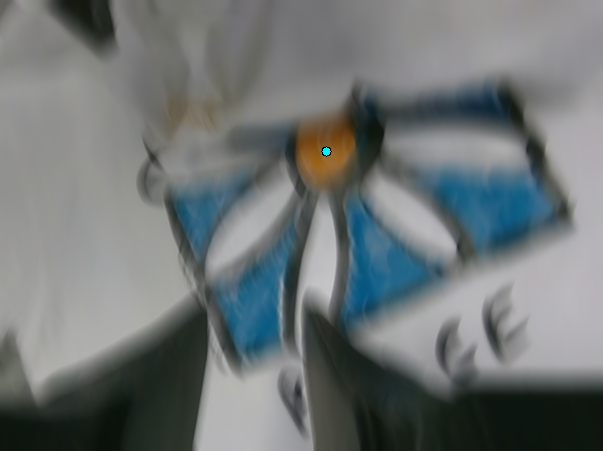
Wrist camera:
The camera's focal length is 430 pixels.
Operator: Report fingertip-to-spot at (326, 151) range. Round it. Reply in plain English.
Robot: 5 inches in a straight line.
